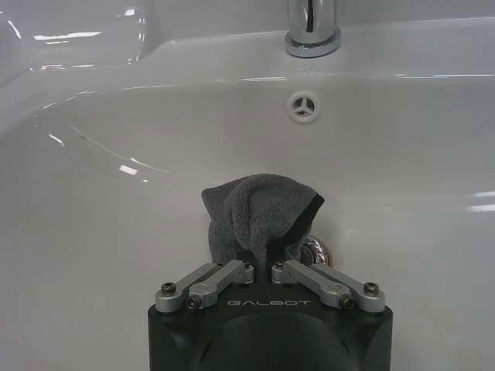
Could a parallel gripper set to 2 in close around the drain? Write 1 for yes and 0 for no. 1
Which is at a greater distance from the camera, the drain or the white washbasin? The white washbasin.
